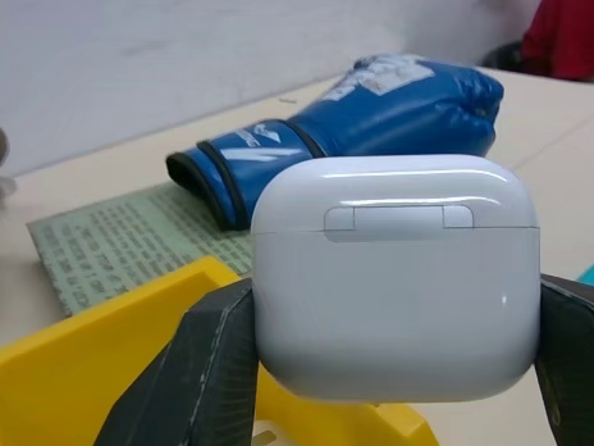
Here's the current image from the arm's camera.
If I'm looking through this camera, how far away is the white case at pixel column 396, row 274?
8.5 centimeters
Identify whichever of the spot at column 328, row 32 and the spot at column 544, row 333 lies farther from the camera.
The spot at column 328, row 32
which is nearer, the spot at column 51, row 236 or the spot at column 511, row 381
The spot at column 511, row 381
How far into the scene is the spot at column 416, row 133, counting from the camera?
39.6 centimeters
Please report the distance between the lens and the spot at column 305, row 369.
8.9 centimeters
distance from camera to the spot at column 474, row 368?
8.3 centimeters
